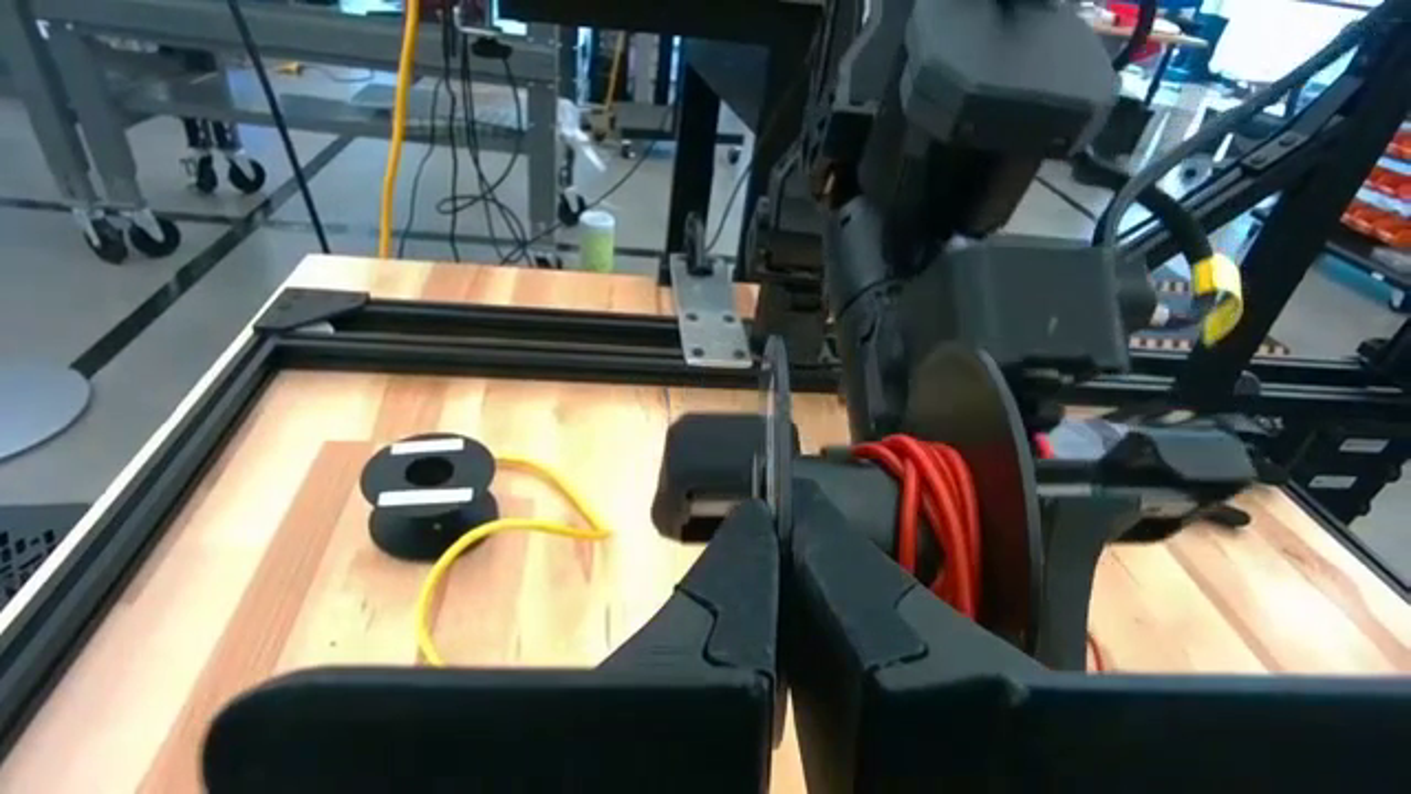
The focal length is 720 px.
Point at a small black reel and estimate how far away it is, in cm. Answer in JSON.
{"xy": [428, 475], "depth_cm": 37.9}
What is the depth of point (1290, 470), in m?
0.624
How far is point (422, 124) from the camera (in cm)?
192.6
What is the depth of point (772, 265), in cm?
49.1
